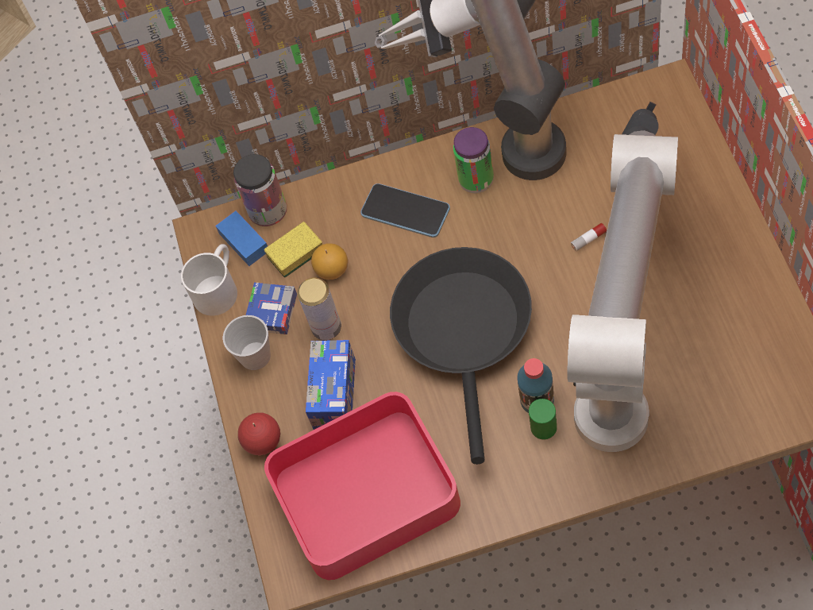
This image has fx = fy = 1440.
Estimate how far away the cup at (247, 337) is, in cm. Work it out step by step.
Real size ≈ 9.1 cm
Opposite edges: (231, 321), (269, 359)
Apparent size = √((269 − 231)² + (359 − 321)²) = 54 px
Distance from the camera = focal length × real size / apparent size = 1440 × 9.1 / 54 = 242.7 cm
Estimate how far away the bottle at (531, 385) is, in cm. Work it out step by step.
Real size ≈ 5.3 cm
Opposite edges: (519, 387), (552, 382)
Apparent size = √((552 − 519)² + (387 − 382)²) = 33 px
Distance from the camera = focal length × real size / apparent size = 1440 × 5.3 / 33 = 231.3 cm
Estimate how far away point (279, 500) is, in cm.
227.3
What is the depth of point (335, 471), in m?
2.360
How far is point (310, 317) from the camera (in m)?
2.409
